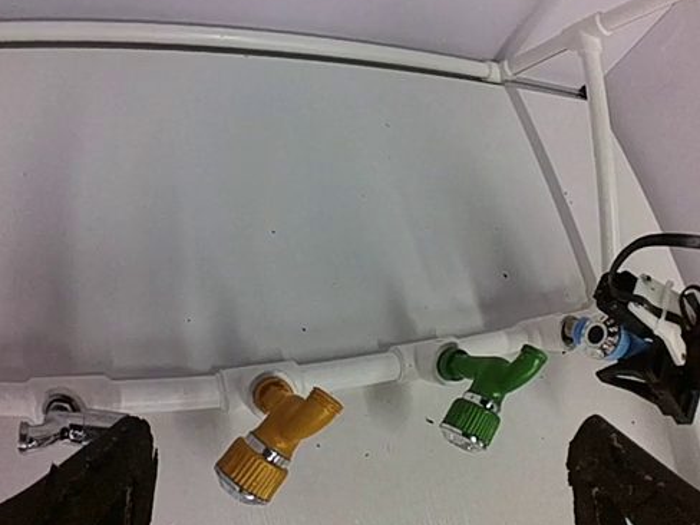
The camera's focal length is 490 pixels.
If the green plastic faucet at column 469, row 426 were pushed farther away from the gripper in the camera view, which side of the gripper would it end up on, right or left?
right

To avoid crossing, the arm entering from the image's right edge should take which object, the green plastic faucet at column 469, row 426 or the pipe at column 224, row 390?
the green plastic faucet

